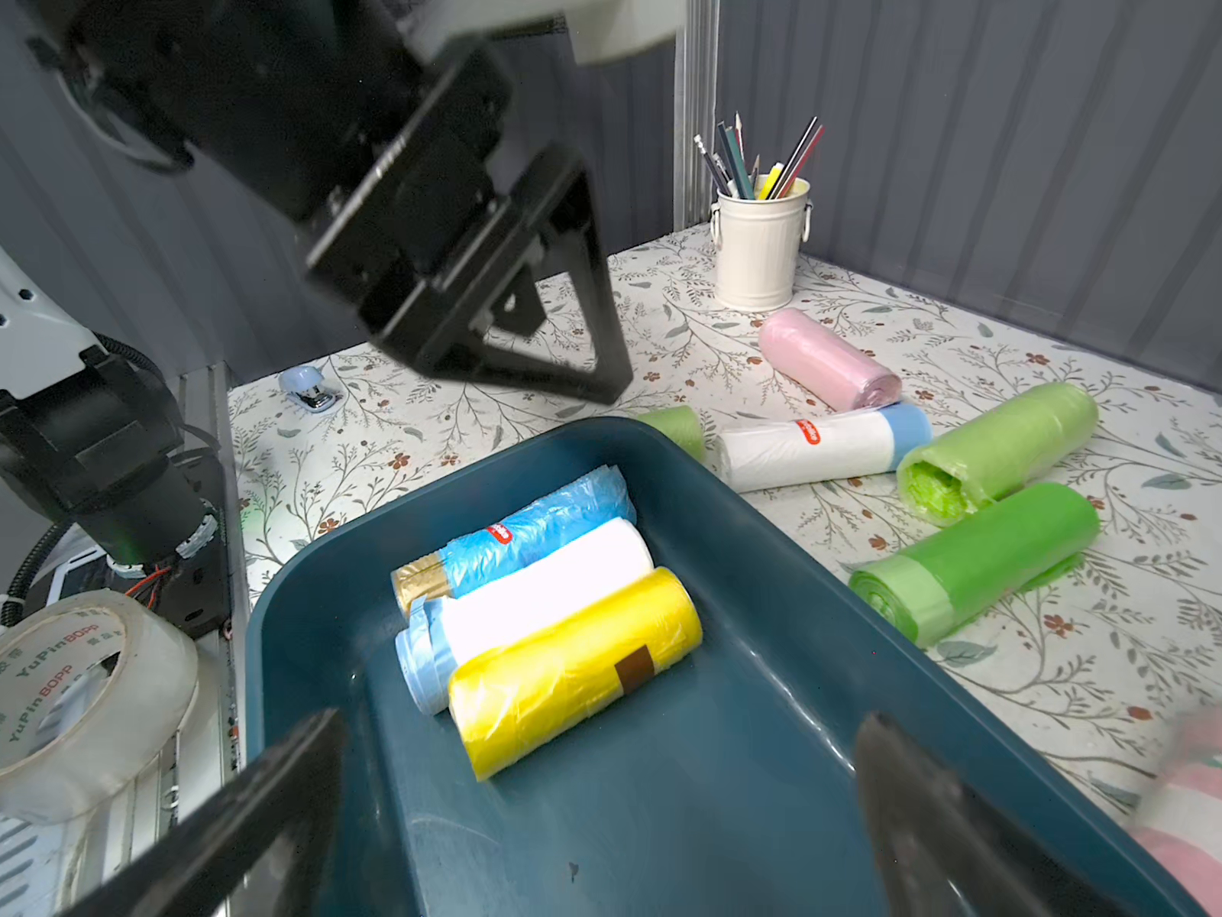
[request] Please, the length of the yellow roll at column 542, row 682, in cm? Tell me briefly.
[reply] Looks like 12.6 centimetres.
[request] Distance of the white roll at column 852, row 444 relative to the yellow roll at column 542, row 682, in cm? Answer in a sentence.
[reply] That's roughly 26.2 centimetres.
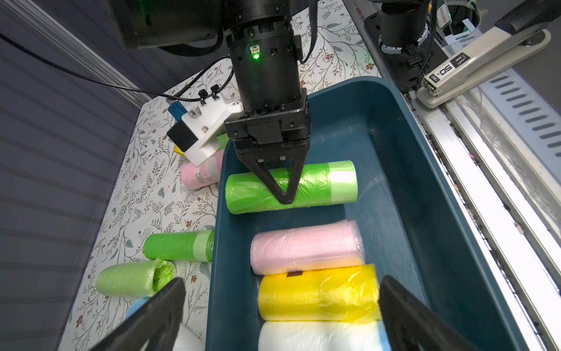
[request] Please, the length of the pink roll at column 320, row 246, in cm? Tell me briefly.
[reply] Looks like 12.8 centimetres.
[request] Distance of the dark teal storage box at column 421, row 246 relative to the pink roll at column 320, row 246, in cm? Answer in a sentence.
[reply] That's roughly 10.7 centimetres.
